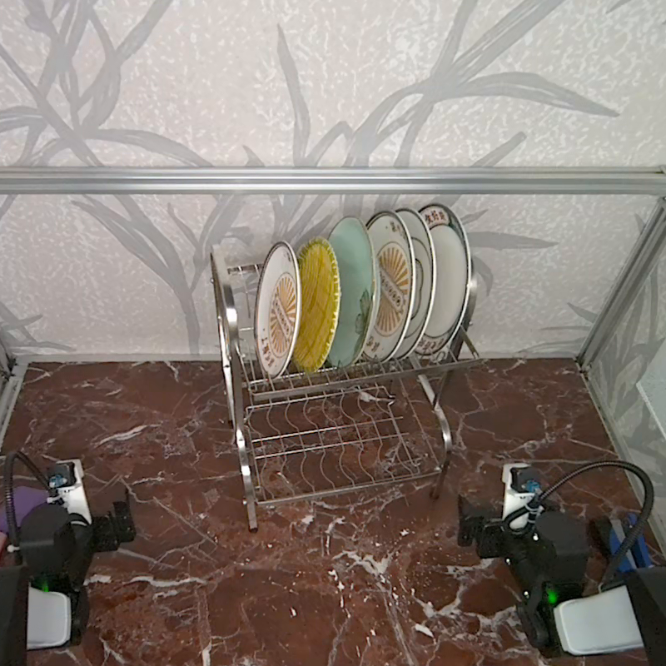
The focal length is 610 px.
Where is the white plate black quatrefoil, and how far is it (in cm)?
(416, 226), 75.3 cm
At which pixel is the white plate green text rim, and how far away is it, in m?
(452, 293), 0.795 m
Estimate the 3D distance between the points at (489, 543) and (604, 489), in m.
0.321
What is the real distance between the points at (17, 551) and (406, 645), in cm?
54.4
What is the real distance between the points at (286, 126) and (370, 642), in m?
0.772
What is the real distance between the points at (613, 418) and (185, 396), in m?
0.841
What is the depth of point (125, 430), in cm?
112.6
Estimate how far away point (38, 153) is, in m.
0.953
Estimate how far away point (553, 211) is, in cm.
104.6
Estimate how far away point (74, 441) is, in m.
1.119
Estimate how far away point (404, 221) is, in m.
0.748
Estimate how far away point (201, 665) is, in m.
0.859
